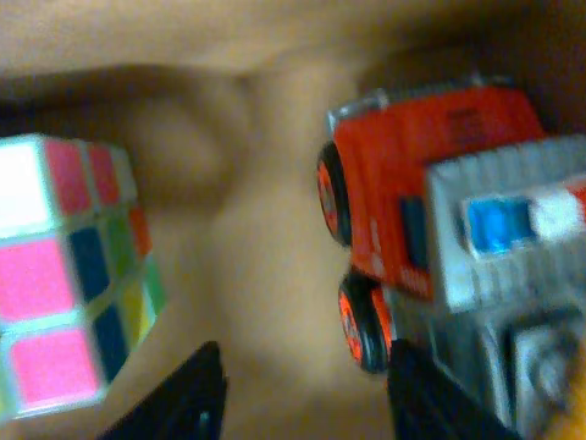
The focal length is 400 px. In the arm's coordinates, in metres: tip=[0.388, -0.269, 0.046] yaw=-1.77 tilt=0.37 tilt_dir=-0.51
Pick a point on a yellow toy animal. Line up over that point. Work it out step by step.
Yellow toy animal: at (581, 423)
Where the gripper would land: (291, 297)
Error right in the picture: about 0.047 m
Error up in the picture: about 0.000 m
Picture right, in the arm's axes = (cos(yaw), sin(yaw)) = (cos(-1.77), sin(-1.77)) = (-0.198, -0.980)
Picture up, in the arm's axes = (-sin(yaw), cos(yaw)) = (0.980, -0.198)
Move = error right * picture right + error up * picture up = 0.047 * (-0.198, -0.980) + 0.000 * (0.980, -0.198) = (-0.009, -0.046) m
Target = tip + move = (0.388, -0.269) + (-0.009, -0.046) = (0.379, -0.315) m
Length of the move = sqrt((-0.009)^2 + (-0.046)^2) = 0.047 m
Lined up already (within 0.02 m)? 0.047 >= 0.02, so no
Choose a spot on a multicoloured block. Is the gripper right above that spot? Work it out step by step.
Multicoloured block: at (42, 297)
Where the gripper would land: (291, 297)
Error right in the picture: about -0.055 m
Error up in the picture: about 0.019 m
Picture right, in the arm's axes = (cos(yaw), sin(yaw)) = (cos(-1.77), sin(-1.77)) = (-0.198, -0.980)
Picture up, in the arm's axes = (-sin(yaw), cos(yaw)) = (0.980, -0.198)
Move = error right * picture right + error up * picture up = -0.055 * (-0.198, -0.980) + 0.019 * (0.980, -0.198) = (0.030, 0.050) m
Target = tip + move = (0.388, -0.269) + (0.030, 0.050) = (0.418, -0.219) m
Length of the move = sqrt(0.030^2 + 0.050^2) = 0.058 m
Lined up (within 0.02 m)? 0.058 >= 0.02, so no
